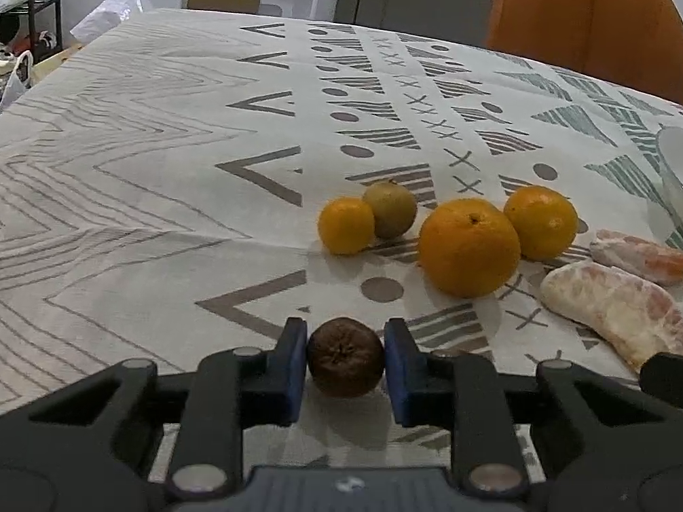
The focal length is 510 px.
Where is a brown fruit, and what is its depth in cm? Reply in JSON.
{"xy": [345, 357], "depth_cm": 12.7}
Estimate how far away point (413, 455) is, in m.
0.146
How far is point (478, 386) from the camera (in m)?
0.087
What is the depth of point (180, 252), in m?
0.198
